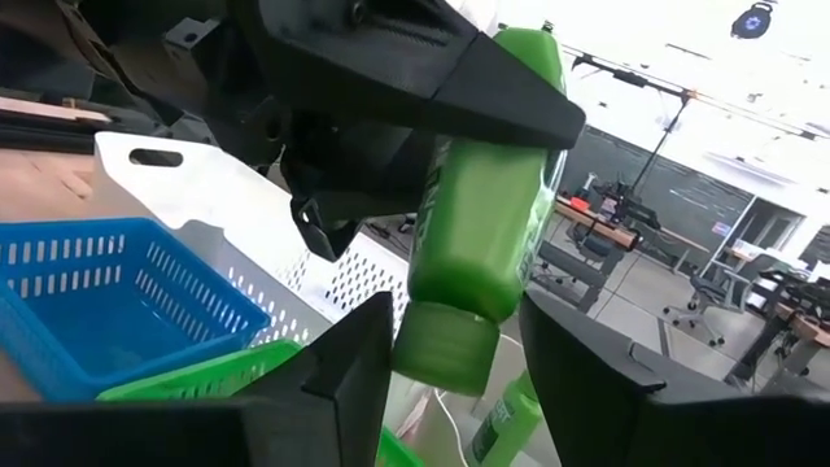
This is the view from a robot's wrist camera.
L/R offset to the cap @ (448, 337) (inches) = left 0.2
the small green bottle @ (514, 417) horizontal offset from tool tip (inches) = right 2.0
gripper line to the small green bottle @ (514, 417), vertical (wrist cam) (inches) = down 6.3
